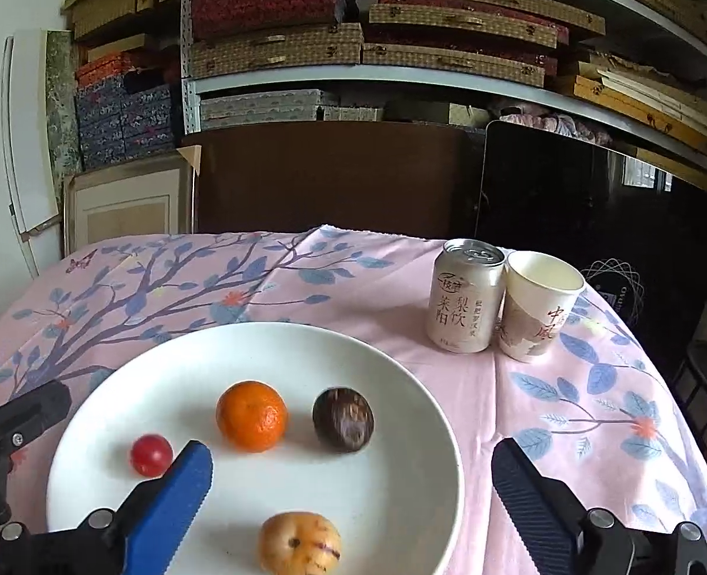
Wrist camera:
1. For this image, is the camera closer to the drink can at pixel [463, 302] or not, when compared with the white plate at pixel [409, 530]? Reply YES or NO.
NO.
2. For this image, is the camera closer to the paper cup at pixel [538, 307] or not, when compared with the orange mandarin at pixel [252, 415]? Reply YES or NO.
NO.
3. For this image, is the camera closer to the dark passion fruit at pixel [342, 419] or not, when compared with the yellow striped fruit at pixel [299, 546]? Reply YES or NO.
NO.
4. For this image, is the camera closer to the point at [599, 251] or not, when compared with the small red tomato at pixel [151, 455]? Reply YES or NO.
NO.
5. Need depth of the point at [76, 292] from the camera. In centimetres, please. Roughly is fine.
~40 cm.
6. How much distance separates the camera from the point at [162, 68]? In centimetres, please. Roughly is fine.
~115 cm.
